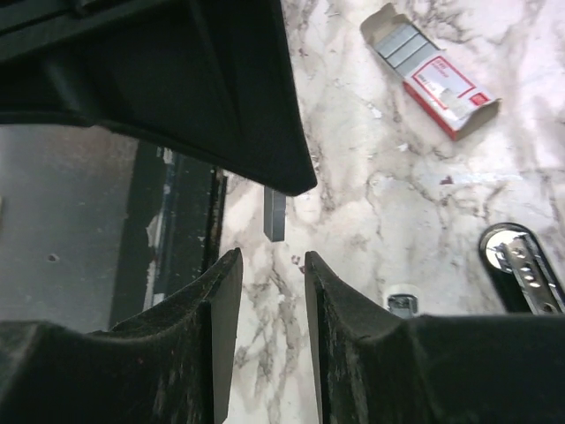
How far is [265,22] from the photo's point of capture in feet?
0.337

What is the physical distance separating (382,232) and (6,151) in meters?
0.659

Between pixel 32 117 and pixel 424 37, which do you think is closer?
pixel 32 117

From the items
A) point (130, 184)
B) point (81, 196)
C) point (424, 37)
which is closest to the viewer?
point (424, 37)

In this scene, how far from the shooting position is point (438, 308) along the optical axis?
0.251 meters

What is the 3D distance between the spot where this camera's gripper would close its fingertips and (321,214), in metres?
0.165

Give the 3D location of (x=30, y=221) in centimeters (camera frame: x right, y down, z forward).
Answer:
(-38.4, 1.0, 51.5)

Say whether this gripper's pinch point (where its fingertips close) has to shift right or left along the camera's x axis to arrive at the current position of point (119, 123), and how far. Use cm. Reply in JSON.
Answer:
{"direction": "left", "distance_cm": 4.1}

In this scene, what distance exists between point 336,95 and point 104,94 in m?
0.267

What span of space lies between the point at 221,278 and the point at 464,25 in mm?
307

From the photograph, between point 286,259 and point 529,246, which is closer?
point 529,246

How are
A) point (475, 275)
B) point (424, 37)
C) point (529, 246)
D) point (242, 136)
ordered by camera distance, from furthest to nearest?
point (424, 37) > point (475, 275) > point (529, 246) > point (242, 136)

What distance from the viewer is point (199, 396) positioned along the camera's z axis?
0.266 feet

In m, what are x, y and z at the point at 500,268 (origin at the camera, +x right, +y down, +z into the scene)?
(0.146, 0.037, 0.231)

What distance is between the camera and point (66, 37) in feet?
0.264

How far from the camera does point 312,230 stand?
12.16 inches

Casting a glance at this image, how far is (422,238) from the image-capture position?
0.875 ft

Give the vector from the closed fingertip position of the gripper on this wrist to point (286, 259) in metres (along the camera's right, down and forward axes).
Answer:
(0.007, 0.021, 0.165)

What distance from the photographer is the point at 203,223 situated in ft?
1.205

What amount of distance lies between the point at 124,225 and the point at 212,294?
0.364m

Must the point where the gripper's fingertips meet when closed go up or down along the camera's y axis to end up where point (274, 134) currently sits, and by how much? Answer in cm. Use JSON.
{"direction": "up", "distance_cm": 4.8}

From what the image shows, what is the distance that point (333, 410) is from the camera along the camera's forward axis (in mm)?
74

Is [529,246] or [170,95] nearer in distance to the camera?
[170,95]

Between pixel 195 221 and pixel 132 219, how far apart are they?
9.5 centimetres

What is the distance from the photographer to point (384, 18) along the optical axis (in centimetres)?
31.0

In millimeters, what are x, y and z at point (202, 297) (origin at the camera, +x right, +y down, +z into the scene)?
(-22, 22, 94)

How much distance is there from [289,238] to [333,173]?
0.071 metres
